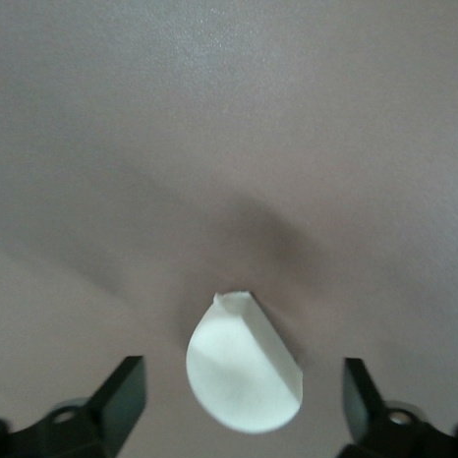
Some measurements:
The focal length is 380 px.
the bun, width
Close to 48 millimeters.
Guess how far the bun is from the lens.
Maybe 168 millimeters.
